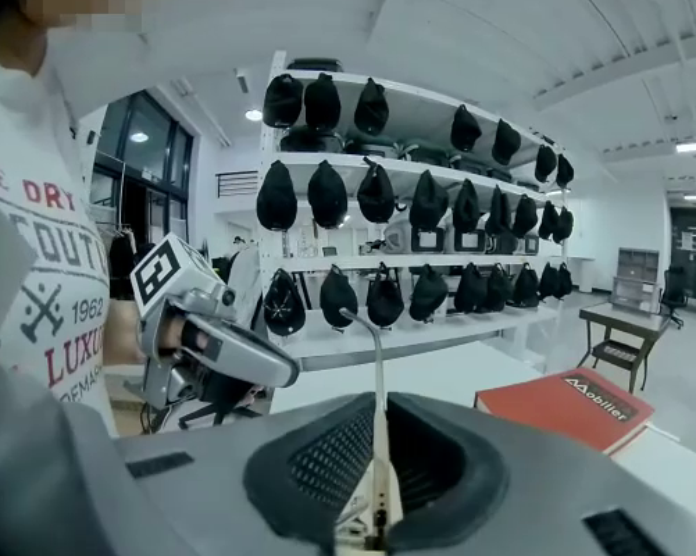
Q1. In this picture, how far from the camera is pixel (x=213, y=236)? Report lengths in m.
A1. 5.929 m

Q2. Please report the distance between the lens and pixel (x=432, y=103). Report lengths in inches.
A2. 33.1 in

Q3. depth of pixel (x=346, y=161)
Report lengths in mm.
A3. 790 mm

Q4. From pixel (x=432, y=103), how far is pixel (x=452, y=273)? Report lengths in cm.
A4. 97.1 cm

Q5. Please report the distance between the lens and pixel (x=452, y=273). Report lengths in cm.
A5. 119.1 cm

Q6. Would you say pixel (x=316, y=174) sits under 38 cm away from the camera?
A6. nope

